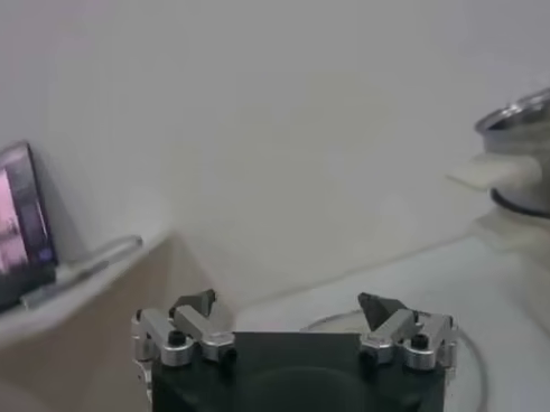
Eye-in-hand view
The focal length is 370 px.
1. Now find how far the point at [361, 34] is from the point at [484, 63].
A: 529 mm B: 202 mm C: 855 mm D: 327 mm
B
2. 520 mm — is the point at [204, 127] closer than that to the camera?
A: Yes B: No
B
3. depth from camera for the point at [71, 204]
A: 1346 mm B: 416 mm C: 748 mm D: 231 mm
C
4. depth from camera for the point at [31, 142]
A: 377 mm B: 741 mm
B
5. What's the camera-distance offset of the point at [92, 330] beyond the point at [484, 63]?
A: 880 mm B: 92 mm C: 195 mm D: 415 mm
C
